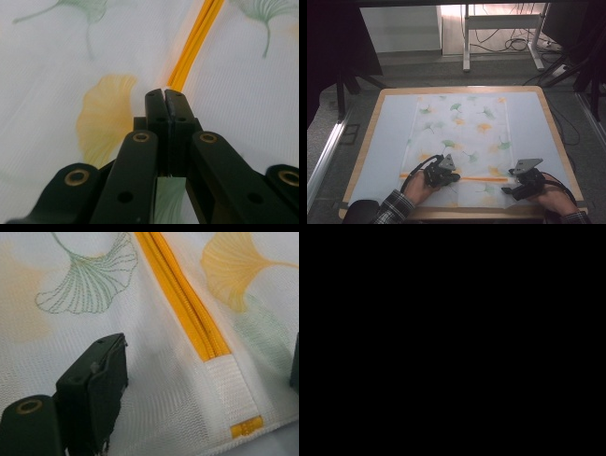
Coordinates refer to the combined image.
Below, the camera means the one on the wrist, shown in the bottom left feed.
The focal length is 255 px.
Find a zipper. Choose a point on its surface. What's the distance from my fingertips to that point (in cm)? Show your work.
Where the fingertips would meet: pixel (207, 351), depth ≈ 11.2 cm
Zipper: pixel (174, 292), depth ≈ 10.0 cm
Forward = object depth - fingertip depth = 10.0 - 11.2 = -1.2 cm
Right of the fingertips ≈ -1.4 cm
Down from the fingertips ≈ -2.4 cm
Distance = sqrt(forward^2 + right^2 + down^2) = sqrt((-1.2)^2 + (-1.4)^2 + (-2.4)^2) = 3.0 cm
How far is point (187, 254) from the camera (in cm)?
10.9
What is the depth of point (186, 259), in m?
0.107
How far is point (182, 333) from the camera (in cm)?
9.2
